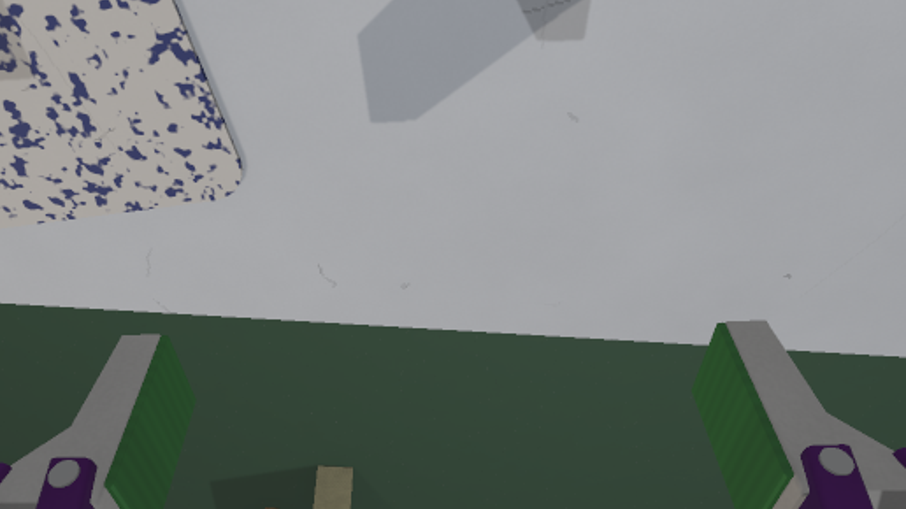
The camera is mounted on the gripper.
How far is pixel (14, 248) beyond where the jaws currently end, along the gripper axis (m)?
approx. 0.049 m
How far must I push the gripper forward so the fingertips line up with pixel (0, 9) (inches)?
approx. 1.8 in
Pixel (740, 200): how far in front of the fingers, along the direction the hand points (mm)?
approx. 50 mm
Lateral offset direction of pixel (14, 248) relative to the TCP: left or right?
left
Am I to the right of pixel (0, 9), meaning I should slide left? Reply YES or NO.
YES
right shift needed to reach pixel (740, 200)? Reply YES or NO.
YES
